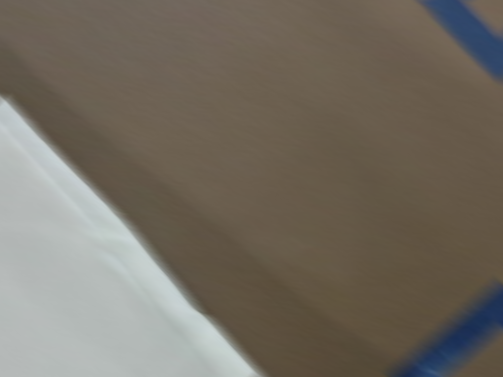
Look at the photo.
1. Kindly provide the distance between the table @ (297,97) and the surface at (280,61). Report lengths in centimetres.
Roughly 1.4 cm
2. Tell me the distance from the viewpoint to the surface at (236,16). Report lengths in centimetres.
Roughly 19.4 cm
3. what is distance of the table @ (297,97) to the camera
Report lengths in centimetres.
Roughly 18.8 cm
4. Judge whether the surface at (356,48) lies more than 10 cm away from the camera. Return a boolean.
True
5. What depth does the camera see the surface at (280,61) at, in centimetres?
Roughly 19.0 cm
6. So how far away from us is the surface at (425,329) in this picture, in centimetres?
Roughly 17.6 cm
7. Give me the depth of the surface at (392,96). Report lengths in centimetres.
Roughly 18.3 cm
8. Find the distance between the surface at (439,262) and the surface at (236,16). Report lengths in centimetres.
Roughly 10.8 cm
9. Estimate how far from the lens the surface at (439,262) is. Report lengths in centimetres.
Roughly 17.7 cm
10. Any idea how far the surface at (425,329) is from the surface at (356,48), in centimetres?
Roughly 9.7 cm
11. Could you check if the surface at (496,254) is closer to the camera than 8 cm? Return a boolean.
False
